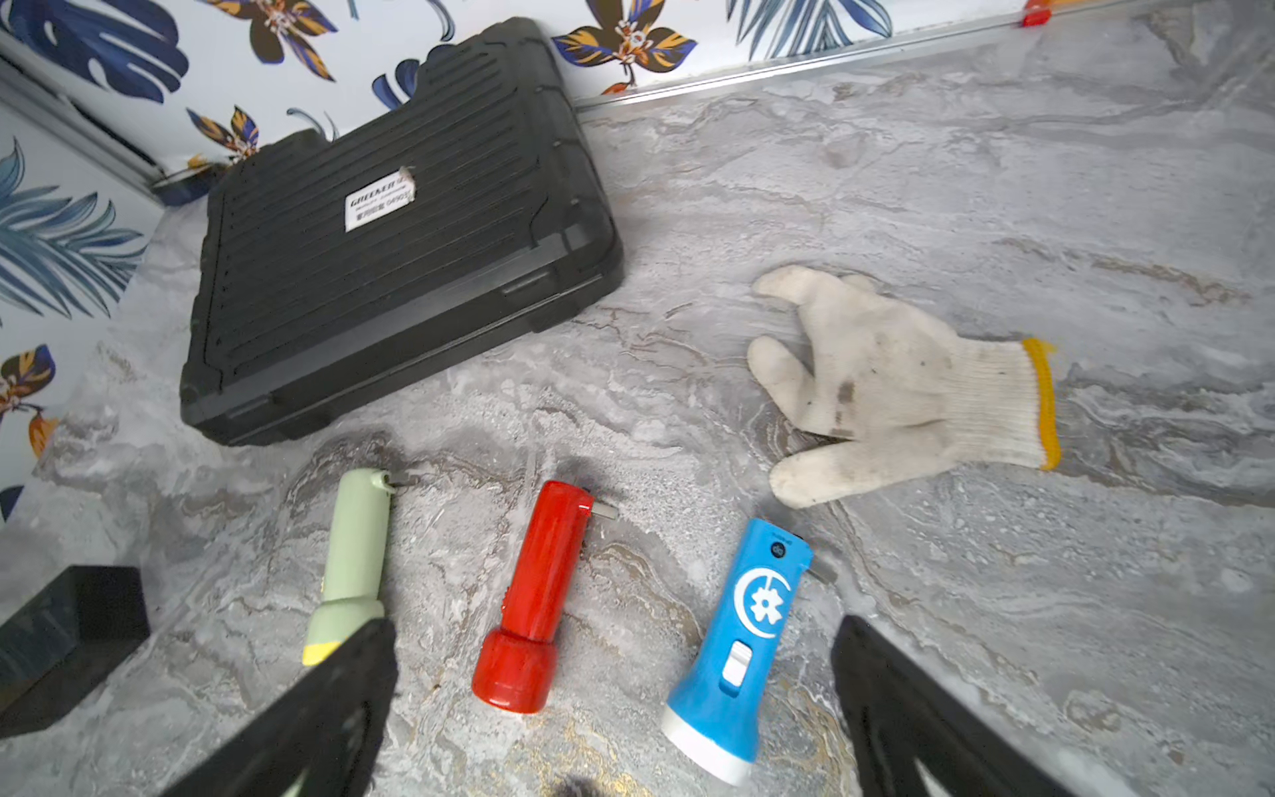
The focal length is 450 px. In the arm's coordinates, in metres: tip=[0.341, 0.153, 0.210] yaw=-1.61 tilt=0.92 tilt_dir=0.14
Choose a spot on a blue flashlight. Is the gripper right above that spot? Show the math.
Blue flashlight: at (742, 635)
Spot straight below the gripper: (695, 623)
Gap right in the image: about 0.027 m
Gap up in the image: about -0.004 m
Image right, in the arm's axes = (cos(yaw), sin(yaw)) = (cos(-1.61), sin(-1.61)) = (-0.039, -0.999)
Image up, in the arm's axes = (-sin(yaw), cos(yaw)) = (0.999, -0.039)
Move = gap right * image right + gap up * image up = 0.027 * (-0.039, -0.999) + (-0.004) * (0.999, -0.039) = (-0.005, -0.027) m
Goal = tip + move = (0.341, 0.153) + (-0.005, -0.027) = (0.336, 0.126) m
Distance to move = sqrt((-0.005)^2 + (-0.027)^2) = 0.027 m
Lined up (within 0.02 m)? 0.027 >= 0.02, so no
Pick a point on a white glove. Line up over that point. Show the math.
White glove: at (890, 386)
Spot straight below the gripper: (695, 623)
Gap right in the image: about 0.127 m
Gap up in the image: about 0.124 m
Image right, in the arm's axes = (cos(yaw), sin(yaw)) = (cos(-1.61), sin(-1.61)) = (-0.039, -0.999)
Image up, in the arm's axes = (-sin(yaw), cos(yaw)) = (0.999, -0.039)
Move = gap right * image right + gap up * image up = 0.127 * (-0.039, -0.999) + 0.124 * (0.999, -0.039) = (0.119, -0.132) m
Goal = tip + move = (0.341, 0.153) + (0.119, -0.132) = (0.460, 0.021) m
Distance to move = sqrt(0.119^2 + (-0.132)^2) = 0.178 m
Lined up before the move (within 0.02 m)? 0.178 >= 0.02, so no
